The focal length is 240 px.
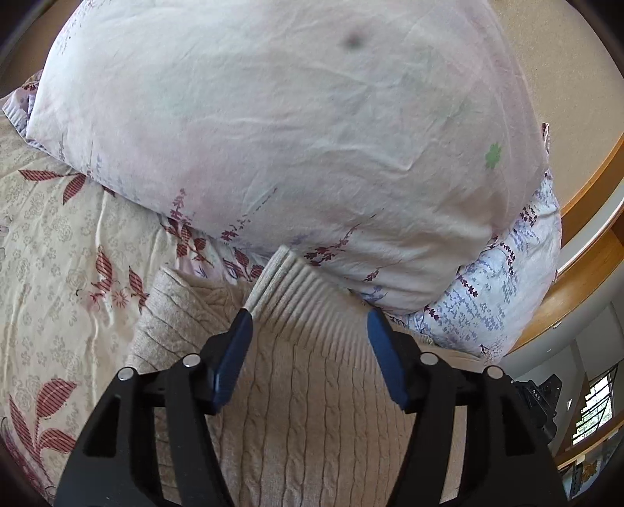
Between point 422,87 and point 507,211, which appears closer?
point 422,87

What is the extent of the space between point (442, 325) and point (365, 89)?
1.030ft

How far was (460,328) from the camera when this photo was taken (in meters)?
0.291

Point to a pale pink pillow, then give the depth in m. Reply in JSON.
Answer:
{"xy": [293, 129], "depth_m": 0.097}

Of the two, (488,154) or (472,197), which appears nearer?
(488,154)

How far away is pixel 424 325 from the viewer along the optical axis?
30.1 centimetres

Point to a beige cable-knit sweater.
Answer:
[304, 398]

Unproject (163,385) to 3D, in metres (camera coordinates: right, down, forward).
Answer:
(-0.051, 0.045, 0.062)

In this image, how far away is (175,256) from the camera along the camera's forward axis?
0.462 feet

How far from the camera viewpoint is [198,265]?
15.0 cm

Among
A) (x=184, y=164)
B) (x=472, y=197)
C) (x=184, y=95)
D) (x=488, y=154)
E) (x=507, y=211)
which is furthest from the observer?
(x=507, y=211)

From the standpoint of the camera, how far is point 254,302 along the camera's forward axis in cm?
12.9

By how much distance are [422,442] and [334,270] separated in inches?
5.88

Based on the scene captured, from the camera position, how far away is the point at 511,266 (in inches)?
10.68

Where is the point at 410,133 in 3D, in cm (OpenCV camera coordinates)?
(5.1, -6.3, 10.5)

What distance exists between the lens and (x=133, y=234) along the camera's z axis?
12.5 centimetres

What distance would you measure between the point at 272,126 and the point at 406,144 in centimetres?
6.9

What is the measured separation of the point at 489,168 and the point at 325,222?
0.434 feet

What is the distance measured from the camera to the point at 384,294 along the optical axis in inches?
9.23
